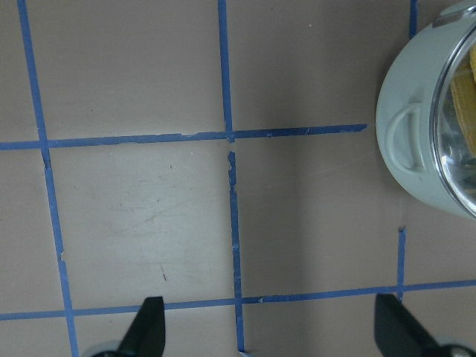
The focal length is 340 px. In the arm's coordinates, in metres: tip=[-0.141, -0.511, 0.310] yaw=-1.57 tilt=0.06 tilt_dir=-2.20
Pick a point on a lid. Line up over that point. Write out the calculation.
Lid: at (460, 118)
Spot straight below the gripper: (238, 190)
Error right in the image ~ 0.261 m
Error up in the image ~ 0.094 m
Image right, in the arm's axes = (cos(yaw), sin(yaw)) = (cos(-1.57), sin(-1.57)) = (0.001, -1.000)
Image up, in the arm's axes = (-sin(yaw), cos(yaw)) = (1.000, 0.001)
Move = error right * image right + error up * image up = 0.261 * (0.001, -1.000) + 0.094 * (1.000, 0.001) = (0.094, -0.261) m
New position = tip + move = (-0.141, -0.511) + (0.094, -0.261) = (-0.047, -0.772) m
Distance to move = sqrt(0.094**2 + (-0.261)**2) = 0.277 m
Lined up before the move (within 0.02 m)? 0.277 >= 0.02, so no
